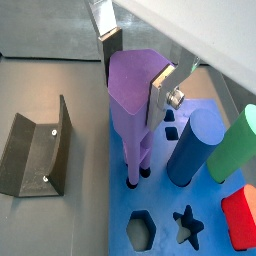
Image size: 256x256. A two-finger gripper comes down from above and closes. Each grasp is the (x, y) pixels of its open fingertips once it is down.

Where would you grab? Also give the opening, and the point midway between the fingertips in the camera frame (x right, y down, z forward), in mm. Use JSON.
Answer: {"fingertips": [[176, 124], [216, 163]], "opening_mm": 62, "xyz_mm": [94, 15, 207]}

